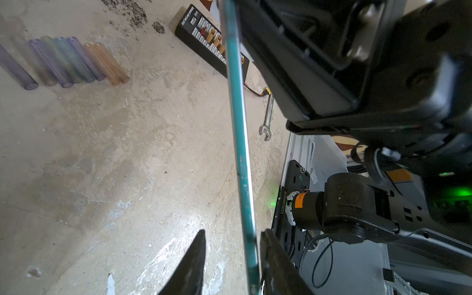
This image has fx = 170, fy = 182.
| lateral correction for the wrench at (266, 119) | Right. |
| sideways alignment to the black connector strip at (209, 38) | 1.7 in left. |
| TCP approach offset of the black connector strip at (209, 38) | 11.0 in. |
